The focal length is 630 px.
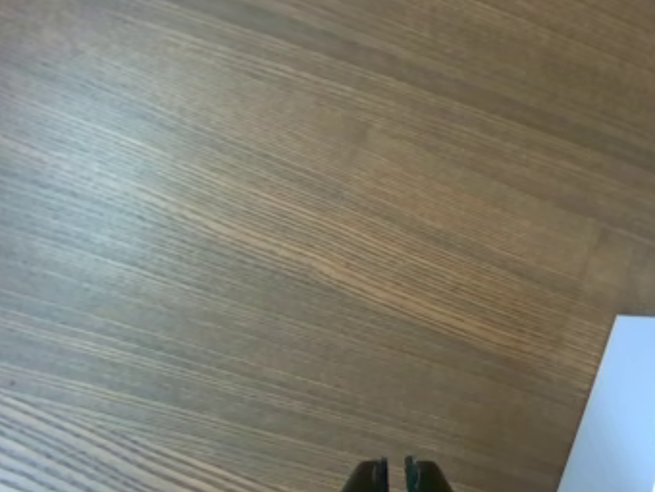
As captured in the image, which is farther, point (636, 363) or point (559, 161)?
point (559, 161)

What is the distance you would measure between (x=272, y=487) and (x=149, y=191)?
18.5 cm

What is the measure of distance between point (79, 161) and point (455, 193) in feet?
0.721

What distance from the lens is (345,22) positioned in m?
0.392

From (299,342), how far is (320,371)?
21 mm

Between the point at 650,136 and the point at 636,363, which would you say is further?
the point at 650,136

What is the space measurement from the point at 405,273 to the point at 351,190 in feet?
0.196

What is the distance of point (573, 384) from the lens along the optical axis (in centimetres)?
37.8

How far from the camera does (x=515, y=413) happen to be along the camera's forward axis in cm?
37.5

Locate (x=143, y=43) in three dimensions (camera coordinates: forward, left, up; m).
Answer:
(0.384, 0.106, 0.117)

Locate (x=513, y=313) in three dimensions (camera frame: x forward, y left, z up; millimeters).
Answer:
(380, -117, -42)

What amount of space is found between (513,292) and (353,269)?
101 millimetres

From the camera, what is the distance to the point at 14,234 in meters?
0.370

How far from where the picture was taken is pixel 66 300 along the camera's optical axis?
14.49 inches

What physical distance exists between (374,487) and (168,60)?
0.348m

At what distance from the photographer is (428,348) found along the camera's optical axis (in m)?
0.376

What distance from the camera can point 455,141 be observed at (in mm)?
388

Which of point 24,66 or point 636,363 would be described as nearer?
point 636,363

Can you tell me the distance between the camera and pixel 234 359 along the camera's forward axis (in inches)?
14.55

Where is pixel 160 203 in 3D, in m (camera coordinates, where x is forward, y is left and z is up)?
(0.376, 0.094, 0.024)

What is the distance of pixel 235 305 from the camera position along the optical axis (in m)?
0.372
